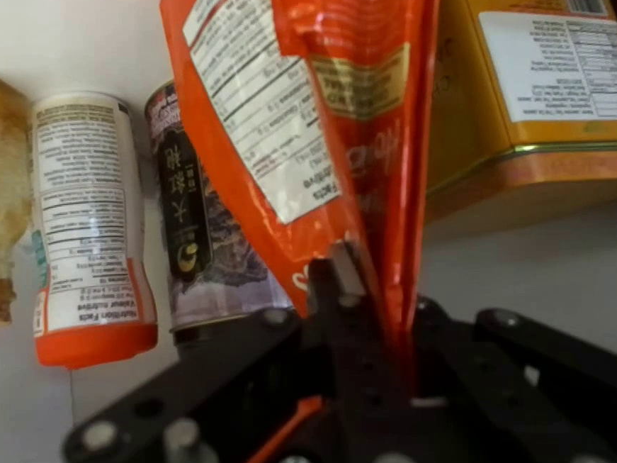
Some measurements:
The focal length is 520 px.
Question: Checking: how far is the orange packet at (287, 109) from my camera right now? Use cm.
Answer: 15.3

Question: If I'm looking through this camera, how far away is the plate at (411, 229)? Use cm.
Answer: no plate in this image

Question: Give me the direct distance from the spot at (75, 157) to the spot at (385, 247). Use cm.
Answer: 18.9

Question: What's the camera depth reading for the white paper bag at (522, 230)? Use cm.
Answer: not in this picture

